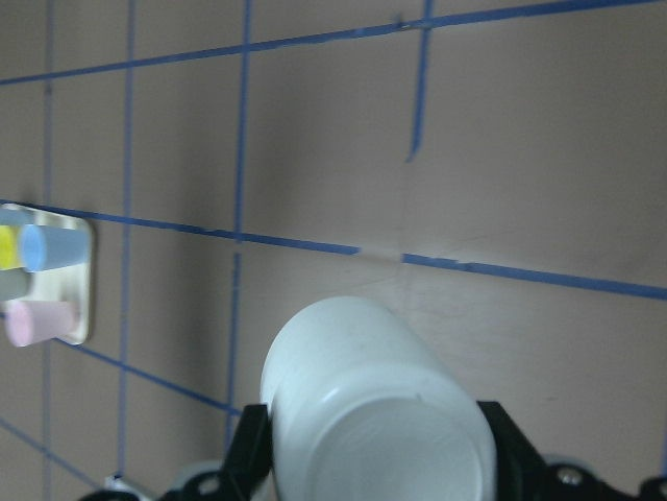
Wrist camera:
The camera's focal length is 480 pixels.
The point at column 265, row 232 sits 61.1 centimetres from the camera.
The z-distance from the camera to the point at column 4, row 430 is 102.3 centimetres.
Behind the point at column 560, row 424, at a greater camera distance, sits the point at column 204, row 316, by 24.3 centimetres.
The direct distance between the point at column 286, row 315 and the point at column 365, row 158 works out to 21.5 centimetres.
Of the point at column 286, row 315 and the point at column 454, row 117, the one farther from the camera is the point at column 286, row 315.
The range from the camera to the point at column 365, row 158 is 53.1 centimetres.
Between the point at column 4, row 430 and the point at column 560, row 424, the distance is 110.3 centimetres.
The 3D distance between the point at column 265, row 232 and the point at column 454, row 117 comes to 26.9 centimetres.
